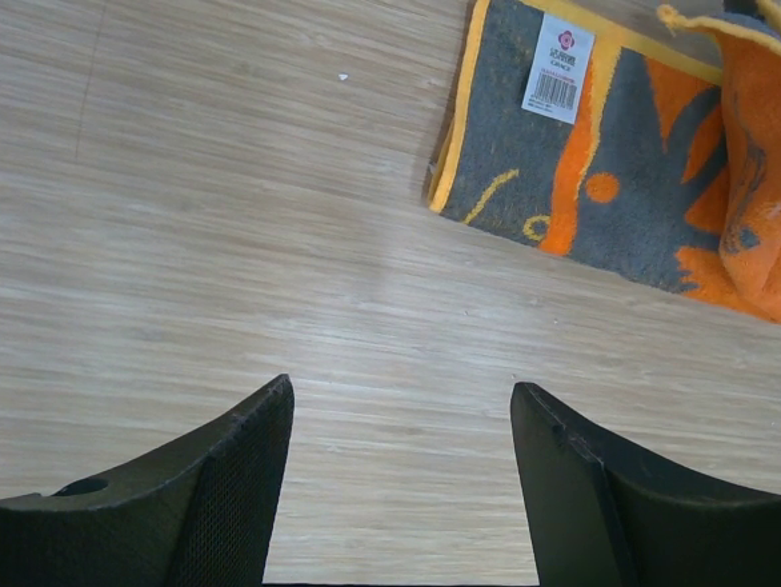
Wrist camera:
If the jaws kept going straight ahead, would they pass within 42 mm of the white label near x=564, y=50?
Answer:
Nope.
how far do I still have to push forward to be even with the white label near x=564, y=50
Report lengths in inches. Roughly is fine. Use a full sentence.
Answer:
Along where the gripper points, the separation between its tips and the white label near x=564, y=50 is 8 in.
